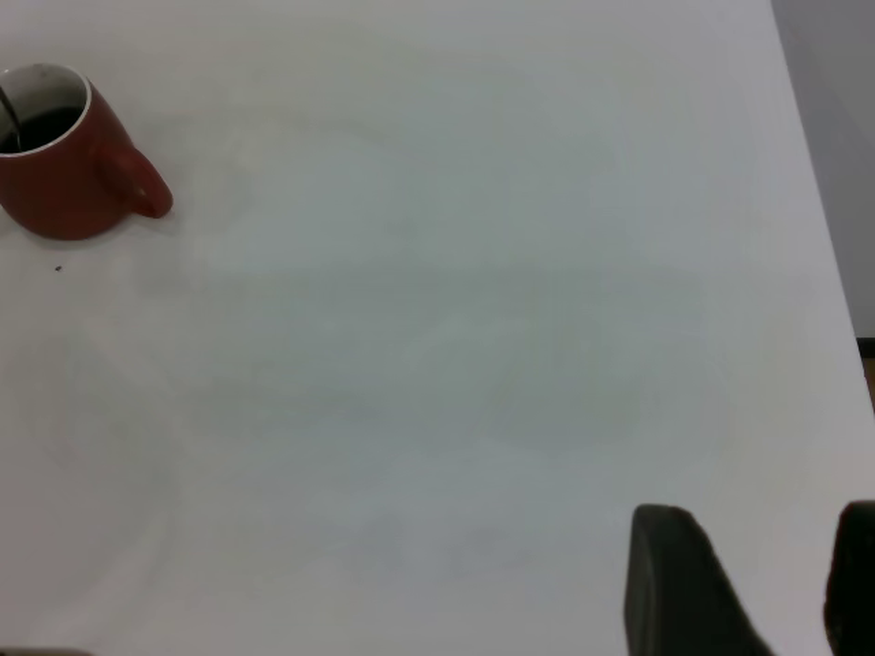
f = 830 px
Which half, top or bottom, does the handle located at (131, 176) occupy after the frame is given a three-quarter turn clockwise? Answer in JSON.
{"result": "bottom"}
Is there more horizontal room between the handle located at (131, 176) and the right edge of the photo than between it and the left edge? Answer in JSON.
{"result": "yes"}
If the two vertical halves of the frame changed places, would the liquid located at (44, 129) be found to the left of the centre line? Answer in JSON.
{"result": "no"}
